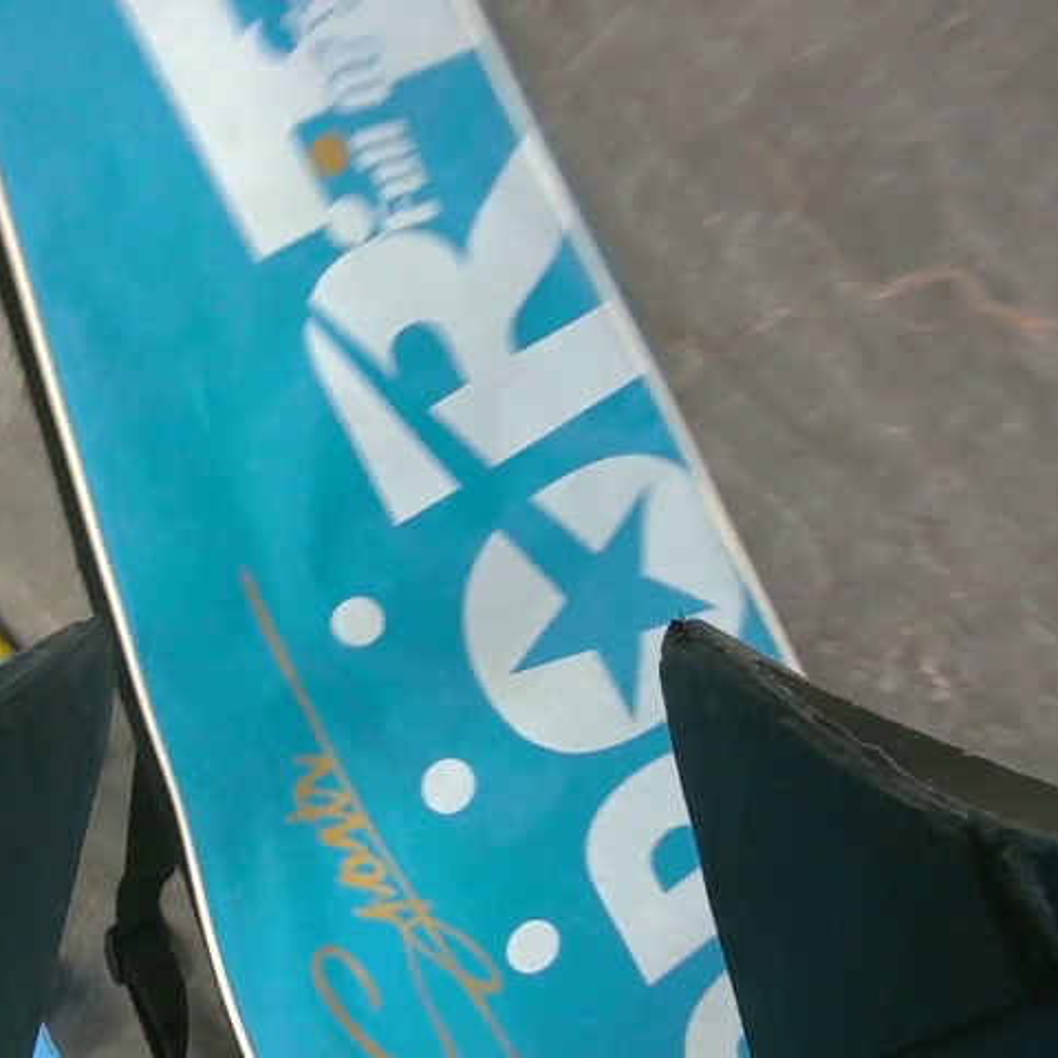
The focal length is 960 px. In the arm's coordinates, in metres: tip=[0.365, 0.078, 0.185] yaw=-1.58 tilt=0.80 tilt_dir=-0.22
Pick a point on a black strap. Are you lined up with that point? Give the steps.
Black strap: at (139, 957)
Going straight down, the gripper lands at: (291, 535)
Error right in the picture ≈ -0.051 m
Error up in the picture ≈ -0.149 m
Picture right, in the arm's axes = (cos(yaw), sin(yaw)) = (cos(-1.58), sin(-1.58)) = (-0.009, -1.000)
Picture up, in the arm's axes = (-sin(yaw), cos(yaw)) = (1.000, -0.009)
Move = error right · picture right + error up · picture up = -0.051 · (-0.009, -1.000) + (-0.149) · (1.000, -0.009) = (-0.149, 0.052) m
New position = tip + move = (0.365, 0.078) + (-0.149, 0.052) = (0.216, 0.130) m
Distance to move = √((-0.149)² + 0.052²) = 0.158 m
Lined up (within 0.02 m)? 0.158 ≥ 0.02, so no
